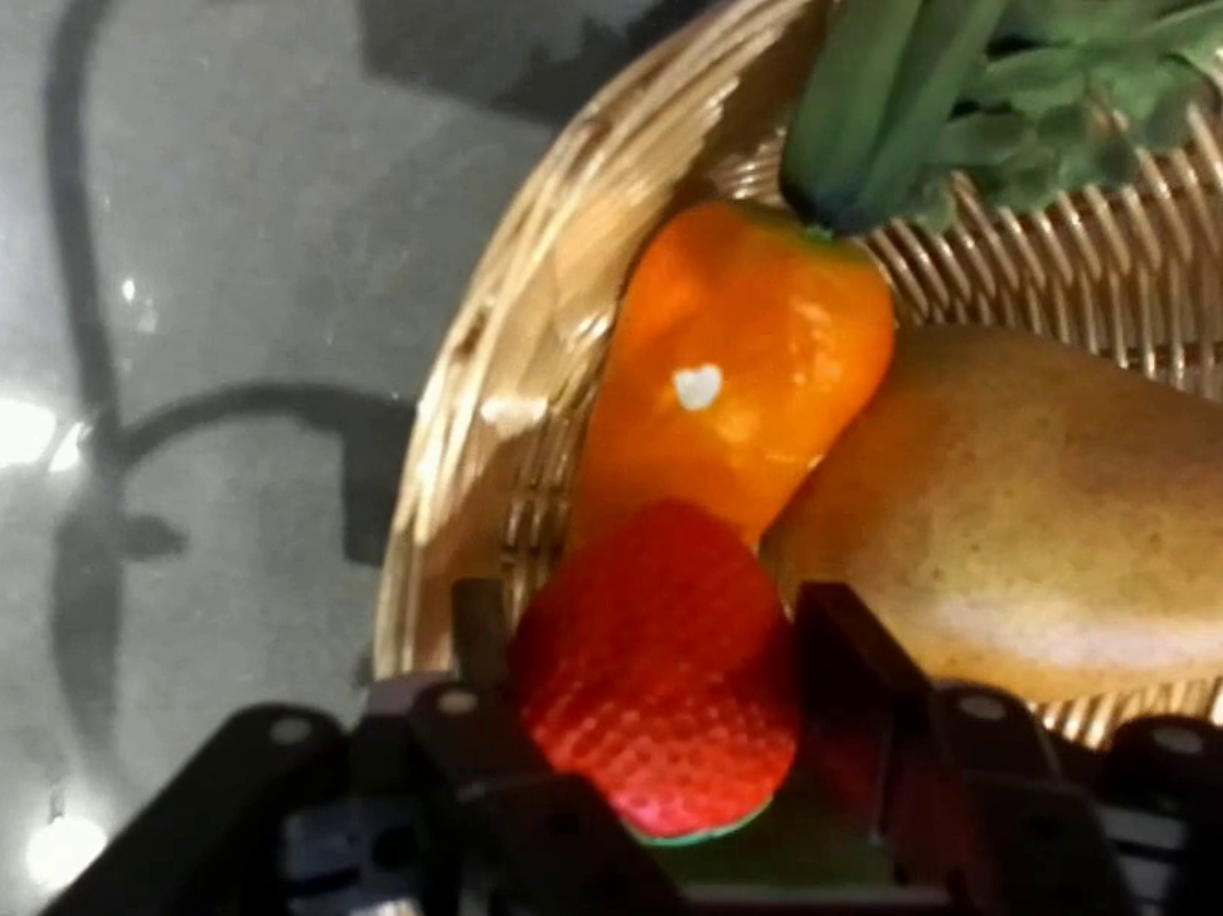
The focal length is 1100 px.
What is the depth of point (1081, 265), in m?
0.195
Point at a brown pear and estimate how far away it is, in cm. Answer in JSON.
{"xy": [1117, 510], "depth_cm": 15.5}
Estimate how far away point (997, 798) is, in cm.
10.2
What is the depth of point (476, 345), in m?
0.151
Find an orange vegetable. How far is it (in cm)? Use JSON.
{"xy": [745, 359], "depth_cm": 16.3}
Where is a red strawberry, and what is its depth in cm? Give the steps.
Pixel: (661, 664)
Edges: (580, 551), (753, 818)
Span in pixels = √((753 − 580)² + (818 − 551)²) = 318 px
True span ≈ 4.4 cm
Distance = focal length × true span / span in pixels = 1100 × 4.4 / 318 = 15.2 cm
